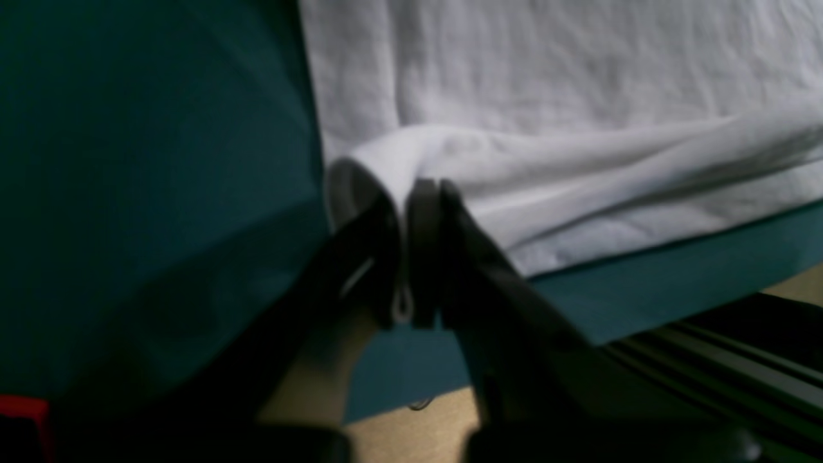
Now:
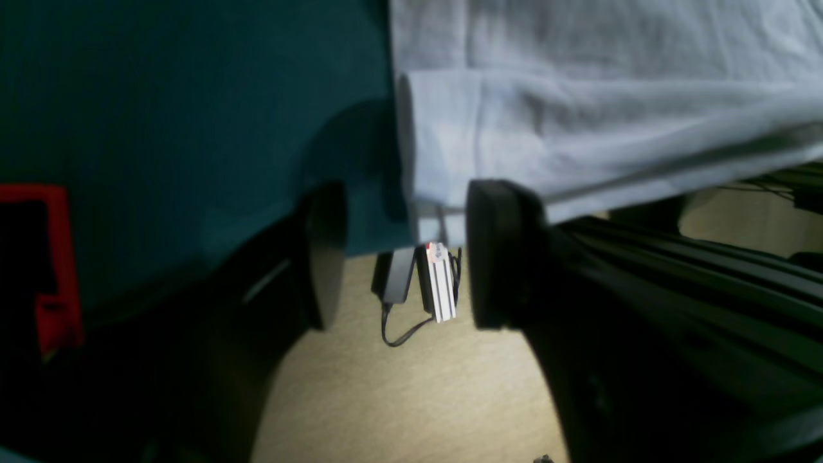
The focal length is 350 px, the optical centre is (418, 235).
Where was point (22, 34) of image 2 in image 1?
[20, 263]
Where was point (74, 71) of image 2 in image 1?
[65, 290]
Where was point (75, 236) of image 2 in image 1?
[60, 434]
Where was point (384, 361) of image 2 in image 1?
[407, 426]
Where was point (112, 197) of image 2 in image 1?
[94, 397]
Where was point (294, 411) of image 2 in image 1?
out of view
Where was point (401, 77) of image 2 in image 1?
moved
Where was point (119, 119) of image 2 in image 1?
[103, 328]
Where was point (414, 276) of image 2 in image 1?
hidden
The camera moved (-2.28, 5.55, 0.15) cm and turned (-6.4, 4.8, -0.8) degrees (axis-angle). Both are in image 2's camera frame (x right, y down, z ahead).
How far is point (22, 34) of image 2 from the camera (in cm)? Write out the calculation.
Match in image 1: (20, 263)
Lens distortion: too large to triangulate
Estimated depth ≈ 10.0 cm
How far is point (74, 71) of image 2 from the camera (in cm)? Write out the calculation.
Match in image 1: (65, 290)
Lens distortion: small
Without the rotation = (65, 290) rotated by (6.4, -4.8, 0.8) degrees = (4, 248)
Shift in y = 248 - 71 = 177 px
Pixels from centre = 248 - 235 = 13 px
Depth = (focal length × move down - pixels from centre × move ahead) / shift = (350 × 5.55 - 13 × 0.15) / 177 = (1942.5 - 1.95) / 177 = 1940.55 / 177 = 11.0 cm
